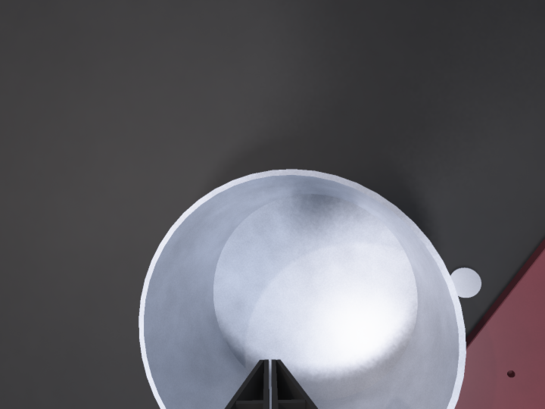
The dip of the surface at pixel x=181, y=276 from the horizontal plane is 87°.
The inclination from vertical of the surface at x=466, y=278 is 90°.
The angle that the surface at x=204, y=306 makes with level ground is 83°.
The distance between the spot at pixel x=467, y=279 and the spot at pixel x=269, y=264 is 5.1 inches.
